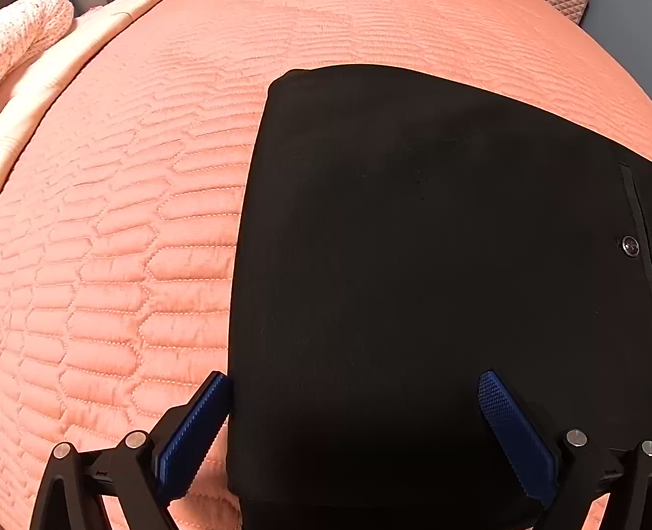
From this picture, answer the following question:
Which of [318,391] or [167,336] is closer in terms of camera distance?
[318,391]

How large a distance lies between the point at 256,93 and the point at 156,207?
0.128 meters

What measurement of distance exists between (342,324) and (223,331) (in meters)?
0.065

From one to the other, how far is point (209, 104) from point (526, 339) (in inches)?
11.31

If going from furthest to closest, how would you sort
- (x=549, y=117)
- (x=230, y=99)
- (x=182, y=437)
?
(x=230, y=99), (x=549, y=117), (x=182, y=437)

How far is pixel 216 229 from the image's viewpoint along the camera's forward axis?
17.5 cm

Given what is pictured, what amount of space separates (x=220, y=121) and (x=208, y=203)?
0.084 m

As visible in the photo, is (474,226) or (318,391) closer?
(318,391)

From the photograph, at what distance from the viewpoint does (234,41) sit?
29.2 cm

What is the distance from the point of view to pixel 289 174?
15.9 centimetres

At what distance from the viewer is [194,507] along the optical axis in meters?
0.110

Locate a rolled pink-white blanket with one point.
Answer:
[10,69]

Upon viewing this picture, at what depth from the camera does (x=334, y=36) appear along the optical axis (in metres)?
0.278

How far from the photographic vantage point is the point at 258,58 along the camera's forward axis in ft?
0.863

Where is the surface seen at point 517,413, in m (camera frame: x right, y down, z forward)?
(0.057, 0.044, 0.071)

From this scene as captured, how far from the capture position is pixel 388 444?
103mm

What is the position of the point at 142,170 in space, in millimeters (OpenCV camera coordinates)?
(-147, -77, 205)

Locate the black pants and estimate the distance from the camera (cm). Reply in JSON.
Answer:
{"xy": [443, 272], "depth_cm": 13.1}

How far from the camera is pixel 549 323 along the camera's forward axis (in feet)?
0.386
